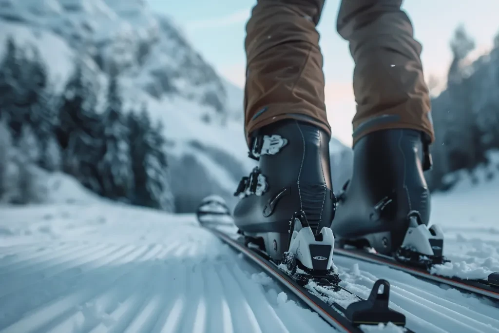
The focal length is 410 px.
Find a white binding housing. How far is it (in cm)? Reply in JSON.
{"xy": [308, 240], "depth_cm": 69.9}
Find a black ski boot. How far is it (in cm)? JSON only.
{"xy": [289, 194], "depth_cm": 79.9}
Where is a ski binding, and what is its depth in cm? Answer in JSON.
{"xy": [310, 253], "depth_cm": 69.1}
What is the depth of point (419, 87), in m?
1.011
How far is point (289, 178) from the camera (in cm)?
80.8
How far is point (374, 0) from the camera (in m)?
1.050
